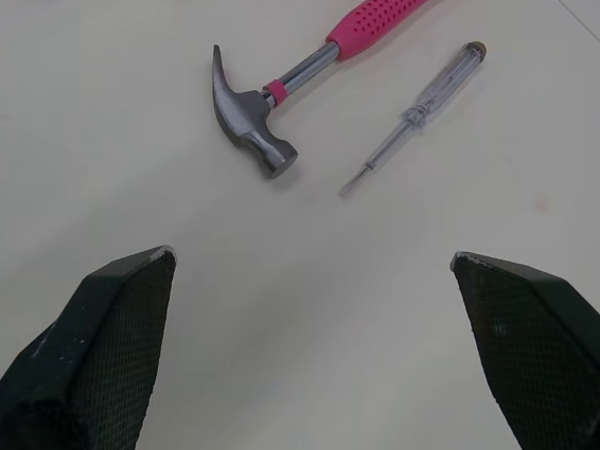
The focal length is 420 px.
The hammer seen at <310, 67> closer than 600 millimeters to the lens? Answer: Yes.
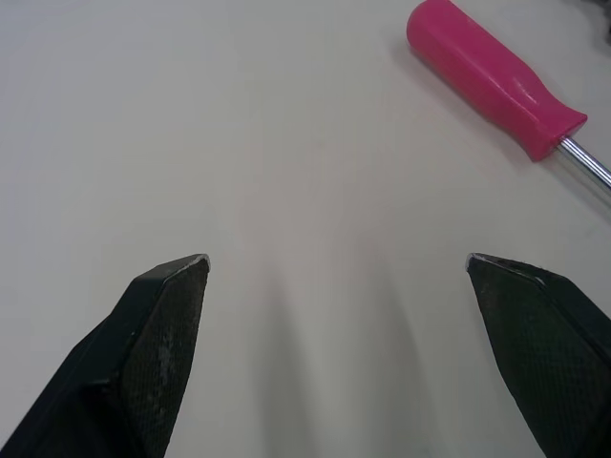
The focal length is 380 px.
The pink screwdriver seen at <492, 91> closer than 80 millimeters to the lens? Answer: No.
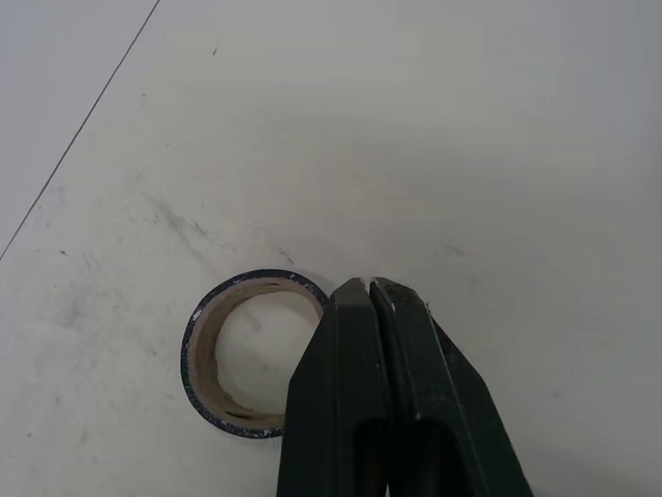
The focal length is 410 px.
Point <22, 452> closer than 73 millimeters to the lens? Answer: No.
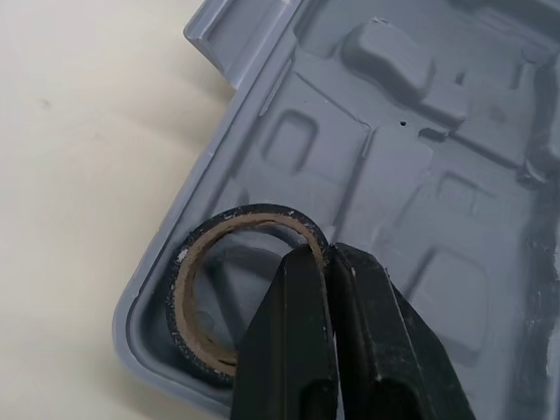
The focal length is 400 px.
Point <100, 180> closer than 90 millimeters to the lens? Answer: No.
